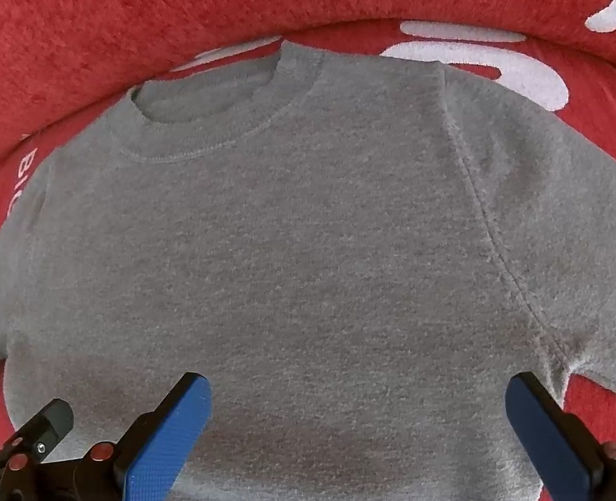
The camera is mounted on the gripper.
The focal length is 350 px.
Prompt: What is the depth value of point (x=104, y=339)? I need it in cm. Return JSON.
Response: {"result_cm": 19.9}

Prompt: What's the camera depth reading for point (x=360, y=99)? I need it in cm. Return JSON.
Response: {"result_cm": 19.9}

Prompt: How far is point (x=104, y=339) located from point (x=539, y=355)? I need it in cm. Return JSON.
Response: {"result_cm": 25.7}

